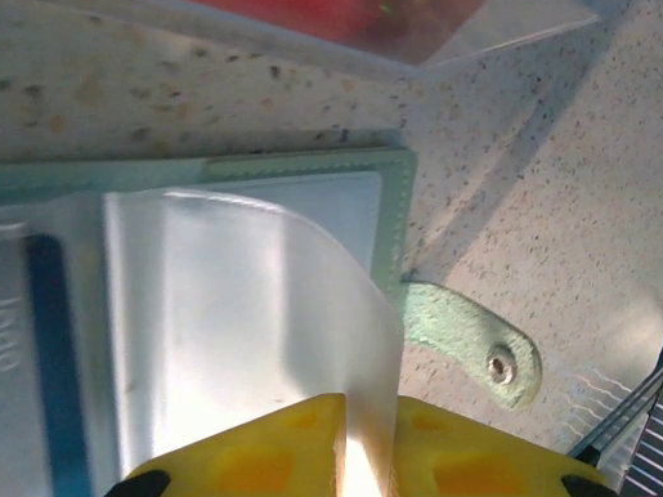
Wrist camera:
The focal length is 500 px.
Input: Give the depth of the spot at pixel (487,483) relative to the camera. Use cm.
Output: 7.0
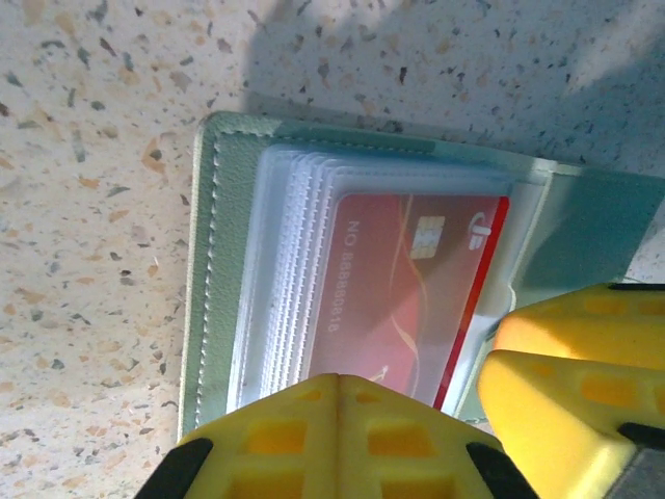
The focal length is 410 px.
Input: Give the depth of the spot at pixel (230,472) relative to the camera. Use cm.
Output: 5.8
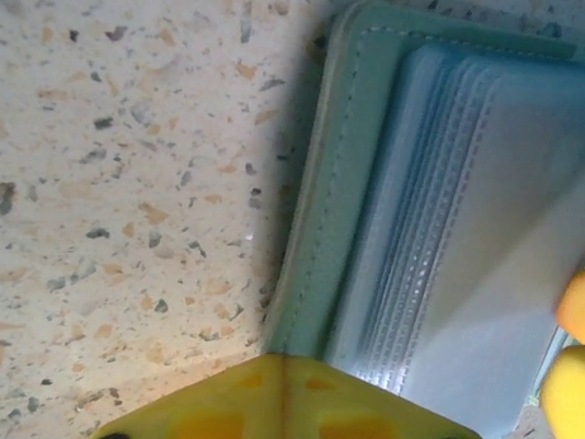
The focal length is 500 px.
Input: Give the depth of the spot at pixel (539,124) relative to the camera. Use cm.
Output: 8.6
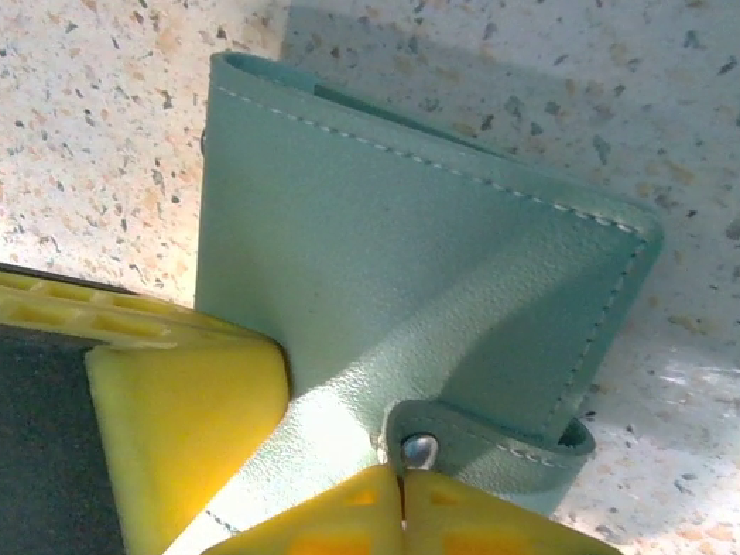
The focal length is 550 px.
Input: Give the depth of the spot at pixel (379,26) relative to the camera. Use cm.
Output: 9.3
